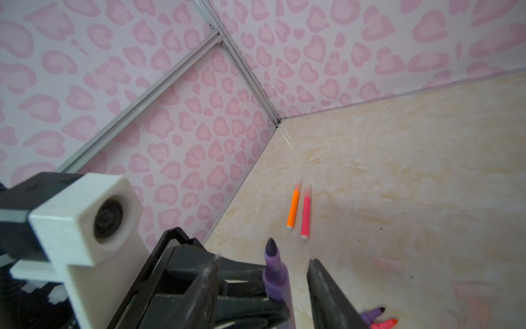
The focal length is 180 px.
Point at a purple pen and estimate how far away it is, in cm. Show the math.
Pixel: (276, 281)
Endpoints: (264, 286), (289, 282)
Size in the image = √((289 − 264)² + (286 − 282)²) = 25 px
Physical size ≈ 1.4 cm
Depth = focal length × physical size ÷ size in the image = 180 × 1.4 ÷ 25 = 10.1 cm
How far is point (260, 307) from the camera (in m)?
0.104
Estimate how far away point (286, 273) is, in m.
0.102
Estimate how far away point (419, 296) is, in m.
0.250
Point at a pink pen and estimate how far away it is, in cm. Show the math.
Pixel: (305, 223)
Endpoints: (304, 240), (308, 185)
Size in the image = √((308 − 304)² + (240 − 185)²) = 55 px
Physical size ≈ 13.7 cm
Depth = focal length × physical size ÷ size in the image = 180 × 13.7 ÷ 55 = 44.8 cm
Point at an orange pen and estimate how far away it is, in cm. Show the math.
Pixel: (298, 183)
Endpoints: (289, 229), (299, 180)
Size in the image = √((299 − 289)² + (229 − 180)²) = 50 px
Physical size ≈ 13.6 cm
Depth = focal length × physical size ÷ size in the image = 180 × 13.6 ÷ 50 = 49.0 cm
